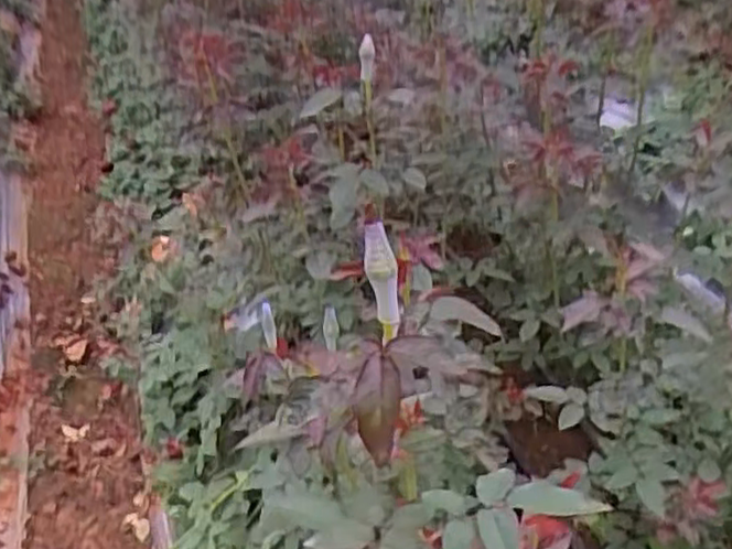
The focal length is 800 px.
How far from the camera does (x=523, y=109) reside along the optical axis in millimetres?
1324

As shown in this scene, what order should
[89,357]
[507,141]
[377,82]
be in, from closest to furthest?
[507,141] → [377,82] → [89,357]

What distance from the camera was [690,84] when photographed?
232.4 centimetres

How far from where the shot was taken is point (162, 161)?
253.8cm

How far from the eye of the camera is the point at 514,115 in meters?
1.320

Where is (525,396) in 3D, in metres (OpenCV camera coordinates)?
(0.225, 0.172, 1.119)

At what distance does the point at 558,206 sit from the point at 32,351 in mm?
1767

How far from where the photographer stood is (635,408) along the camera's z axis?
1028 millimetres

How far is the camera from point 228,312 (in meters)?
1.732

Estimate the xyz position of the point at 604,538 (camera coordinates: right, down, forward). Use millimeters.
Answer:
(343, 380, 1138)

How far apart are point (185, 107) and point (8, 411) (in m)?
1.037

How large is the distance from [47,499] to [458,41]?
1395 mm

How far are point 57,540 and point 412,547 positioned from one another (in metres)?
1.560

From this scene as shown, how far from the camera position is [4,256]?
256.8cm

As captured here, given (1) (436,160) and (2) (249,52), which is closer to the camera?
(1) (436,160)

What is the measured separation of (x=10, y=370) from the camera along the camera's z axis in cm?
231.8

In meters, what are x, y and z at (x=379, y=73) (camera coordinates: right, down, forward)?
(0.027, -0.384, 1.520)

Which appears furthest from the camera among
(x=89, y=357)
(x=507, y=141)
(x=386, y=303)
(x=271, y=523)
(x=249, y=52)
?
(x=89, y=357)

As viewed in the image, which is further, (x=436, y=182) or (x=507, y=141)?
(x=507, y=141)

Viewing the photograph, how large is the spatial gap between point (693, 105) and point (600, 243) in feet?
4.623

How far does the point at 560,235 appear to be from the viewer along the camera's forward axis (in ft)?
3.789

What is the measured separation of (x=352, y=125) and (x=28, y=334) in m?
1.687

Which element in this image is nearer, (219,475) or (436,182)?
(436,182)
